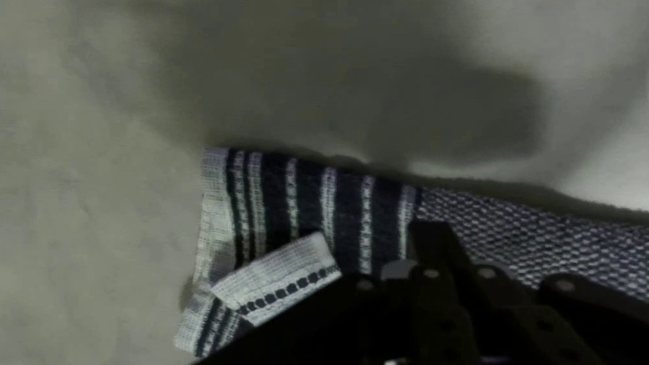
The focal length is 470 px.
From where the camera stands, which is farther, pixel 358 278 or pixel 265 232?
pixel 265 232

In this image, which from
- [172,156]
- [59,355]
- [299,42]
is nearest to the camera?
[299,42]

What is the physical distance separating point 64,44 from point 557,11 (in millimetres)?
261

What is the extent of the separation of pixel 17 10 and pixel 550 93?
29.5 cm

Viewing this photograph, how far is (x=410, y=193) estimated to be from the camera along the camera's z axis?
219 mm

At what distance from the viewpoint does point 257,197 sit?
0.246 metres

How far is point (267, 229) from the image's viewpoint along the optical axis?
0.825ft

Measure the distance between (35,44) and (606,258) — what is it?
0.324m

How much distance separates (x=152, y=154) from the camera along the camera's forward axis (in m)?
0.281

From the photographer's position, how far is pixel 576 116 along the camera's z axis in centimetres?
20.1

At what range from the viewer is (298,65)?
24.0 centimetres

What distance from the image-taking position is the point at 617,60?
0.629ft

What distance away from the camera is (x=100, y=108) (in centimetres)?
28.5

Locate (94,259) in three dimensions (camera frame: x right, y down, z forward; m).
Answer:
(-0.149, 0.050, 0.314)

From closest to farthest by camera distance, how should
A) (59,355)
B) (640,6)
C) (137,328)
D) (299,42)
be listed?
(640,6) → (299,42) → (137,328) → (59,355)

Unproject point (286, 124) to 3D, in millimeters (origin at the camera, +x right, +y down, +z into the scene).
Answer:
(-20, -30, 249)

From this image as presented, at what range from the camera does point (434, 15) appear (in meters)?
0.213

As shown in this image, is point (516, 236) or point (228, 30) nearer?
point (516, 236)

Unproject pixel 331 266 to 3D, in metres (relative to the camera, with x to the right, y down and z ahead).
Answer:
(0.004, 0.042, 0.235)

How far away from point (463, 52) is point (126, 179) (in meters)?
0.205

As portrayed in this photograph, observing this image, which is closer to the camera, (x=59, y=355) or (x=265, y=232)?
(x=265, y=232)

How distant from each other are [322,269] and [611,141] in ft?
0.470

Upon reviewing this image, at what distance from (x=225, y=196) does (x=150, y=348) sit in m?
0.138
